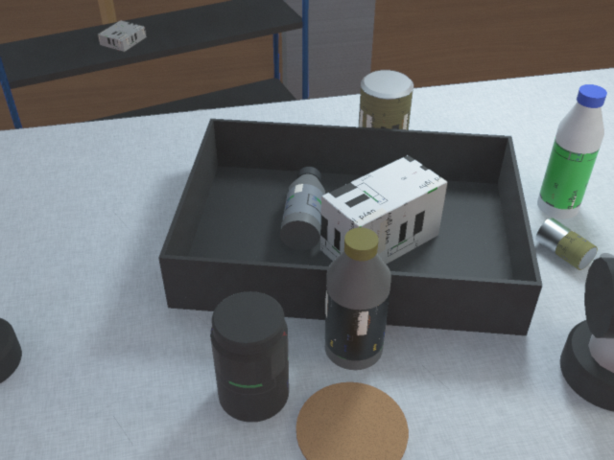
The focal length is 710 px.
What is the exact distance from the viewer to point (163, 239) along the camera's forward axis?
0.850m

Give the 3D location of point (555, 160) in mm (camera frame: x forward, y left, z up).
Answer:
(840, -294, 82)

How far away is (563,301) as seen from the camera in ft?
2.547

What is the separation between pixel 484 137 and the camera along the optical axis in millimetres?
883

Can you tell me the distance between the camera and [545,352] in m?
0.723

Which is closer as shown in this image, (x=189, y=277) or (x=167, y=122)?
(x=189, y=277)

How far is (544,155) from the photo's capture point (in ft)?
3.218

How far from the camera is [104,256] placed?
2.713ft

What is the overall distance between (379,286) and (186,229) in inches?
10.46

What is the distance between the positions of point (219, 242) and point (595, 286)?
0.416 metres

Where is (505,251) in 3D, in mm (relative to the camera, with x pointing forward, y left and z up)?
(831, -231, -25)

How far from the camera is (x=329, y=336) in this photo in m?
0.694

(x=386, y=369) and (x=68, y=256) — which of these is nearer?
(x=386, y=369)

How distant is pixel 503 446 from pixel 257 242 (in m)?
0.357

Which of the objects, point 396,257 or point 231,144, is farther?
point 231,144

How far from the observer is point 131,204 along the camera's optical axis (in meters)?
0.898

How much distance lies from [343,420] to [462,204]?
0.355 meters
